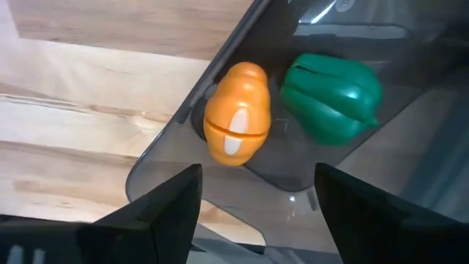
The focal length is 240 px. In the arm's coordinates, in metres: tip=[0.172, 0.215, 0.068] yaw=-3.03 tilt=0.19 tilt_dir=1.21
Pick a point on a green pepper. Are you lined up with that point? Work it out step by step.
Green pepper: pixel (331, 97)
Spot straight below the gripper: (262, 127)
Gap right in the image: about 0.036 m
Gap up in the image: about 0.024 m
Image right, in the arm's axes = (cos(yaw), sin(yaw)) = (cos(-3.03), sin(-3.03)) = (-0.994, -0.111)
Image up, in the arm's axes = (-sin(yaw), cos(yaw)) = (0.111, -0.994)
Move = gap right * image right + gap up * image up = 0.036 * (-0.994, -0.111) + 0.024 * (0.111, -0.994) = (-0.033, -0.028) m
New position = tip + move = (0.172, 0.215) + (-0.033, -0.028) = (0.139, 0.187) m
Length of the move = sqrt((-0.033)^2 + (-0.028)^2) = 0.043 m
Lined up (within 0.02 m)? 0.043 >= 0.02, so no
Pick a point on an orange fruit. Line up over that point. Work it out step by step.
Orange fruit: pixel (236, 114)
Spot straight below the gripper: (262, 127)
Gap right in the image: about -0.015 m
Gap up in the image: about 0.009 m
Image right, in the arm's axes = (cos(yaw), sin(yaw)) = (cos(-3.03), sin(-3.03)) = (-0.994, -0.111)
Image up, in the arm's axes = (-sin(yaw), cos(yaw)) = (0.111, -0.994)
Move = gap right * image right + gap up * image up = -0.015 * (-0.994, -0.111) + 0.009 * (0.111, -0.994) = (0.016, -0.007) m
New position = tip + move = (0.172, 0.215) + (0.016, -0.007) = (0.188, 0.208) m
Length of the move = sqrt(0.016^2 + (-0.007)^2) = 0.017 m
Lined up to begin with (within 0.02 m)? 0.017 < 0.02, so yes
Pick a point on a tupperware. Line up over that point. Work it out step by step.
Tupperware: pixel (168, 149)
Spot straight below the gripper: (262, 127)
Gap right in the image: about -0.075 m
Gap up in the image: about -0.043 m
Image right, in the arm's axes = (cos(yaw), sin(yaw)) = (cos(-3.03), sin(-3.03)) = (-0.994, -0.111)
Image up, in the arm's axes = (-sin(yaw), cos(yaw)) = (0.111, -0.994)
Move = gap right * image right + gap up * image up = -0.075 * (-0.994, -0.111) + (-0.043) * (0.111, -0.994) = (0.070, 0.051) m
New position = tip + move = (0.172, 0.215) + (0.070, 0.051) = (0.242, 0.266) m
Length of the move = sqrt(0.070^2 + 0.051^2) = 0.087 m
Lined up to begin with (within 0.02 m)? 0.087 >= 0.02, so no
